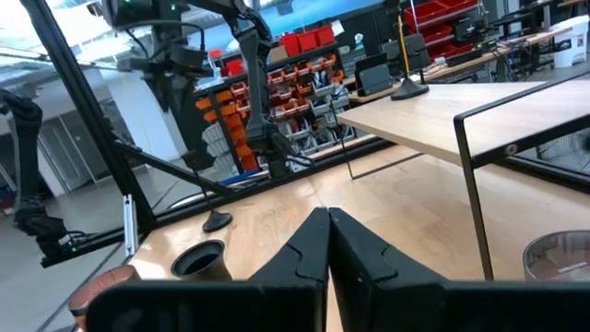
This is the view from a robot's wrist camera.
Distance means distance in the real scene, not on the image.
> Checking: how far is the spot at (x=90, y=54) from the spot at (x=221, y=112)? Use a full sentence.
As the crow flies, the spot at (x=90, y=54) to the spot at (x=221, y=112) is 250.0 cm.
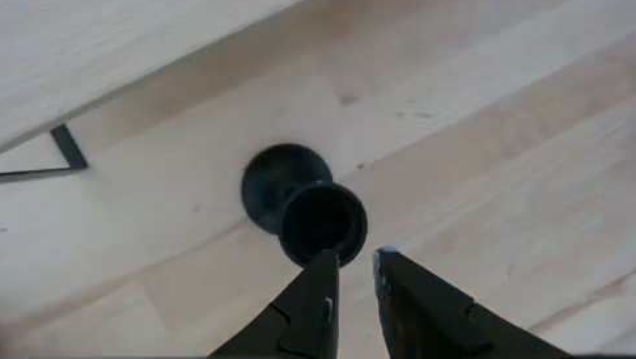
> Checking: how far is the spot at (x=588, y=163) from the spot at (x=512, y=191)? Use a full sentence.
As the crow flies, the spot at (x=588, y=163) to the spot at (x=512, y=191) is 7.2 cm.
